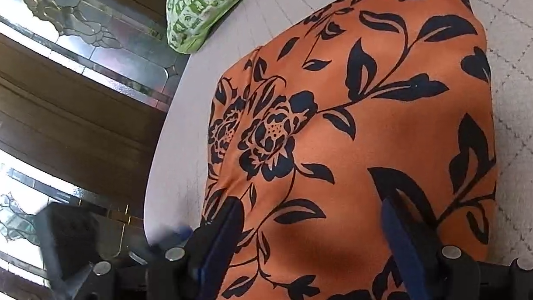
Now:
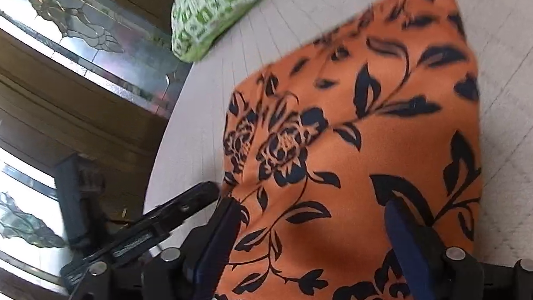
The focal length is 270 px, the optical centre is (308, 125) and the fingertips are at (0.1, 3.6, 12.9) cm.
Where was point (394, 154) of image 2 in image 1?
[393, 144]
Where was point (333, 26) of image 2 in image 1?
[325, 5]
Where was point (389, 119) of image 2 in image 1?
[386, 102]
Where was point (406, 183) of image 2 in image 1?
[406, 178]
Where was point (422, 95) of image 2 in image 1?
[424, 73]
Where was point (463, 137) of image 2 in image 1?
[473, 120]
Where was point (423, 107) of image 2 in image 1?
[426, 87]
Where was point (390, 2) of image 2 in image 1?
out of view
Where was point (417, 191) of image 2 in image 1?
[418, 187]
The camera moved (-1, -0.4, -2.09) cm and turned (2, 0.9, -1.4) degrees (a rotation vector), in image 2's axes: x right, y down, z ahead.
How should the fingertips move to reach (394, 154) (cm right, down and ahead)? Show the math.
Same point in image 1: (393, 144)
Lens distortion: small
With the camera's turn undone = (393, 144) rotated by (-2, -0.9, 1.4) degrees = (388, 155)
Disparity in x = 388 - 394 = -6 px, too small to triangulate
Depth ≈ 13.9 cm
Right of the camera ≈ 4.6 cm
Down from the camera ≈ 1.6 cm
From the fingertips = (right, down, depth) - fingertips = (4.6, 1.6, 13.9) - (0.1, 3.6, 12.9) = (4.5, -2.0, 1.0) cm
Between the fingers? maybe
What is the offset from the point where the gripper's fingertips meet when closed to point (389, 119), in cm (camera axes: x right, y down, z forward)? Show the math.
Same point in image 1: (386, 102)
Lens distortion: small
With the camera's turn undone = (386, 102) rotated by (-2, -0.9, 1.4) degrees = (382, 113)
Disparity in x = 382 - 389 = -7 px, too small to triangulate
Depth ≈ 15.0 cm
Right of the camera = (x - centre x) × depth / focal length = (389 - 308) × 15.0 / 270 = 4.5 cm
Down from the camera = (y - centre y) × depth / focal length = (119 - 125) × 15.0 / 270 = -0.3 cm
From the fingertips = (right, down, depth) - fingertips = (4.5, -0.3, 15.0) - (0.1, 3.6, 12.9) = (4.4, -3.9, 2.1) cm
Between the fingers? no
